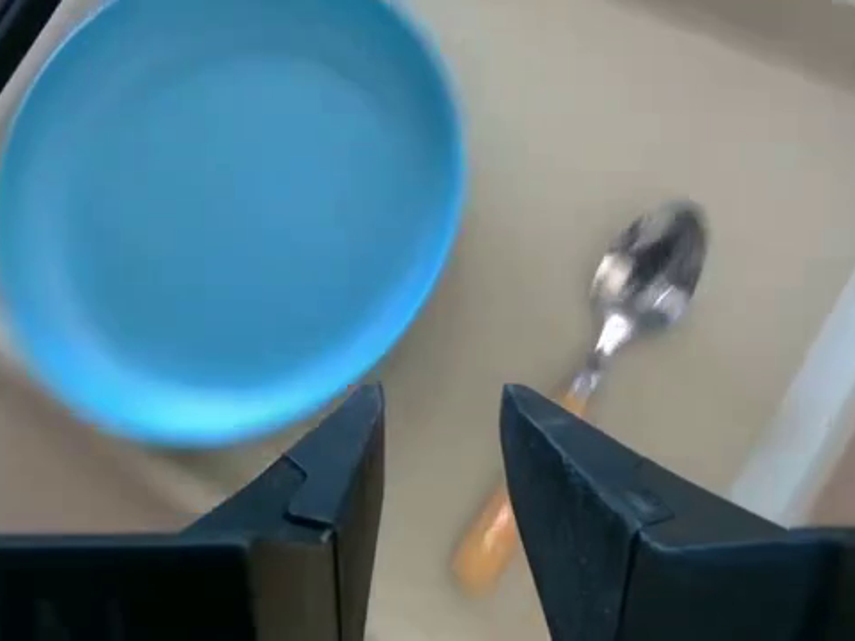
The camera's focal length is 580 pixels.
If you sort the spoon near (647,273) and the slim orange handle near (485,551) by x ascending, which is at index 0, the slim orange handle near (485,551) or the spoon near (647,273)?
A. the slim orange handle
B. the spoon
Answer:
A. the slim orange handle
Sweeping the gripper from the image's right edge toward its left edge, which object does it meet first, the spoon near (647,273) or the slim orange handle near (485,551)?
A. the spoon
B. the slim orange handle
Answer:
A. the spoon
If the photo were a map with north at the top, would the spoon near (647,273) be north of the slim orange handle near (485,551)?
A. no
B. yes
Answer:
B. yes
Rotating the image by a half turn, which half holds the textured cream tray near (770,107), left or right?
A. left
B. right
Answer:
A. left
